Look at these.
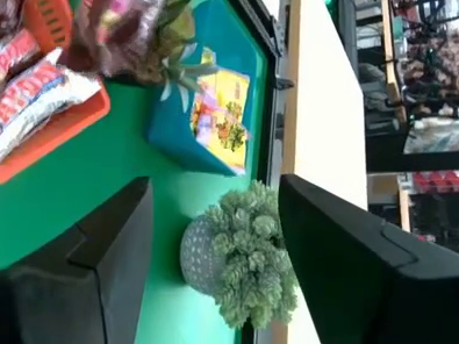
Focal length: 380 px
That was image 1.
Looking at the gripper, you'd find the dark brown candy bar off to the left in this shot.
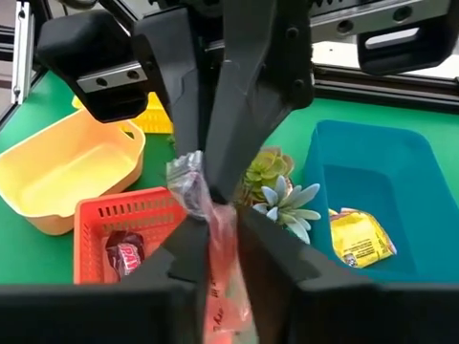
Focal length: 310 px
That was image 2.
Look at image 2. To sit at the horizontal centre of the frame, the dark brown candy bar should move right.
